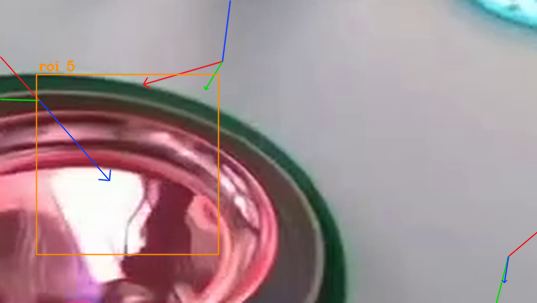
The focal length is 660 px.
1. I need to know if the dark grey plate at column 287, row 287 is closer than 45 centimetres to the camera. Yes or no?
Yes
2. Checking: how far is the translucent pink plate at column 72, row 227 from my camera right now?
26.9 centimetres or so.
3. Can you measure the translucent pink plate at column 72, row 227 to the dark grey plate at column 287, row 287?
~9.4 centimetres
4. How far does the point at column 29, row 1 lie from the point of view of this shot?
Roughly 52.9 centimetres from the viewpoint.
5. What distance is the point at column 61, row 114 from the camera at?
Its depth is about 30.8 centimetres.
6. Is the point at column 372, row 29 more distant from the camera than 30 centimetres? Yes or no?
Yes
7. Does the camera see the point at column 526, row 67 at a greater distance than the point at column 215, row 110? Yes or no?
Yes
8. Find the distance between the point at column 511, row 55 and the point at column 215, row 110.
Close to 32.9 centimetres.
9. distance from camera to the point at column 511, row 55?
It's roughly 57.6 centimetres from the lens.
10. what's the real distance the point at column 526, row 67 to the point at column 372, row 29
Looks like 13.0 centimetres.
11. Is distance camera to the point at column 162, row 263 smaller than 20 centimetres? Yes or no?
No
